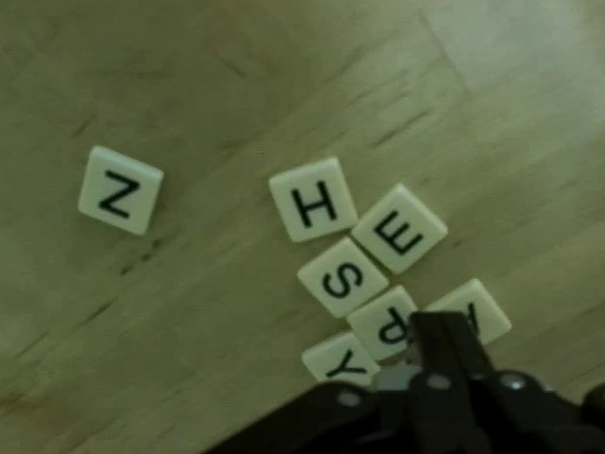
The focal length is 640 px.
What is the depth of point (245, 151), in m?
0.164
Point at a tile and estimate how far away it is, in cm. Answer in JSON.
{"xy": [401, 230], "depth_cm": 16.9}
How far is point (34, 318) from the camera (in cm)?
19.5
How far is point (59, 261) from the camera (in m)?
0.184
